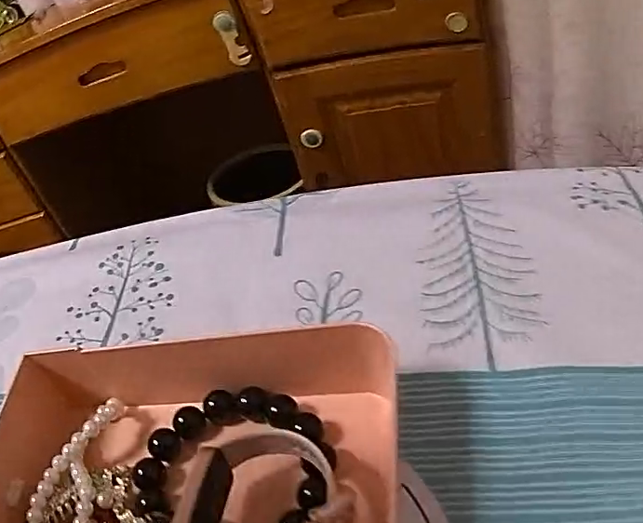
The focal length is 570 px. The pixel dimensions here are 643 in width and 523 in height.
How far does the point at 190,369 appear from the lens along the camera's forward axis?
244mm

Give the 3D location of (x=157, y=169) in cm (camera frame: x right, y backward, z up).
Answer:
(-40.0, -139.3, 24.1)

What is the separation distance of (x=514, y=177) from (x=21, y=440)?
0.317 metres

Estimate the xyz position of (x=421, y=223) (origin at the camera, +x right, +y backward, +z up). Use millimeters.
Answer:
(58, -328, 23)

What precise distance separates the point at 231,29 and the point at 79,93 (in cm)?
27.8

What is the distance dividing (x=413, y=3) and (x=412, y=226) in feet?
1.863

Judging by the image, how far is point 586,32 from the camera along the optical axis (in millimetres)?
462

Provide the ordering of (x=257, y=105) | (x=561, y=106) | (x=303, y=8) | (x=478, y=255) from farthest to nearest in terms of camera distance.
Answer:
1. (x=257, y=105)
2. (x=303, y=8)
3. (x=561, y=106)
4. (x=478, y=255)

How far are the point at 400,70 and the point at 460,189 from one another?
54.9 cm

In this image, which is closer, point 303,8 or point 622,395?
point 622,395

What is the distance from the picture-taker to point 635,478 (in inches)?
7.64

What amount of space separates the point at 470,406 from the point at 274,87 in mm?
723

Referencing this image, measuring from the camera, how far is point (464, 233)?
0.316 metres

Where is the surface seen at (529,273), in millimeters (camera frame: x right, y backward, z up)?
(109, -285, -1)

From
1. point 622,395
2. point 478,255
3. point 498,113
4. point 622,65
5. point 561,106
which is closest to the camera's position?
point 622,395

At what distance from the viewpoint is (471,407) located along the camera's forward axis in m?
0.234

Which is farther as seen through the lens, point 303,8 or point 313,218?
point 303,8

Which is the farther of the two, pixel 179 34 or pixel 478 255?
pixel 179 34

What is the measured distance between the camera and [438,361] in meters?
0.256

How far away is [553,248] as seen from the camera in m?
0.295

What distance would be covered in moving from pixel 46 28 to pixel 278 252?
0.733 m

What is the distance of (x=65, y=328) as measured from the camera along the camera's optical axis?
1.088 feet

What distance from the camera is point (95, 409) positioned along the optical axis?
26.8cm
